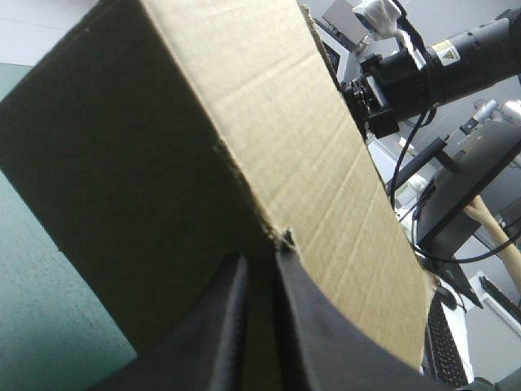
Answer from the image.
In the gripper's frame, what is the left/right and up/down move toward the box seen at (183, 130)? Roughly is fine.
left by 22 mm, then up by 45 mm

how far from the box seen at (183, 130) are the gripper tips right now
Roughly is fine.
50 mm

